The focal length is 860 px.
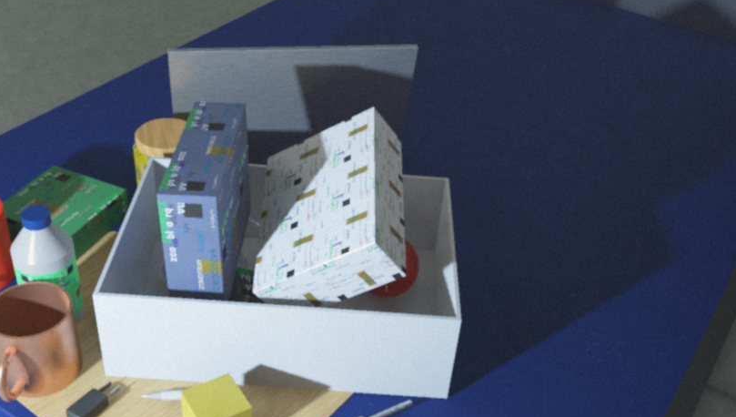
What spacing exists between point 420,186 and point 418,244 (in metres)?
0.10

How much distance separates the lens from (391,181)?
0.95 meters

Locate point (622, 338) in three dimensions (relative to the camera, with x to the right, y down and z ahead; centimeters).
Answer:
(31.4, 16.0, 106.5)

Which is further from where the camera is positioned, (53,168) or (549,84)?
(549,84)

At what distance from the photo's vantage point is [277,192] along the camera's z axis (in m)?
0.99

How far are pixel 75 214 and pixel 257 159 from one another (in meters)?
0.30

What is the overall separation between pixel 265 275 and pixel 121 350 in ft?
0.59

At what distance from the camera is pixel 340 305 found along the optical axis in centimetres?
107.0

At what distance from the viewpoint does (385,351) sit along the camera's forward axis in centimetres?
92.4

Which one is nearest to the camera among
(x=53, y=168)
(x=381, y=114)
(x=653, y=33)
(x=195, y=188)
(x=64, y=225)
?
(x=195, y=188)

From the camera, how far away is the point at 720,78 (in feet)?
5.44

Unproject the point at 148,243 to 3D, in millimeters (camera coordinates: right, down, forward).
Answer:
(-280, 45, 1101)

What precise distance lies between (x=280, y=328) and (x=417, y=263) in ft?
0.73

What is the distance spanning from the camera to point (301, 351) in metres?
0.93

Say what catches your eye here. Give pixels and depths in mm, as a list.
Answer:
- mug (39, 353): 891 mm
- charger (89, 405): 901 mm
- box (70, 206): 1127 mm

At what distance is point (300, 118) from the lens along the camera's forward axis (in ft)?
4.13

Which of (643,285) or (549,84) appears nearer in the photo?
(643,285)

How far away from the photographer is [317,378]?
95.1 cm
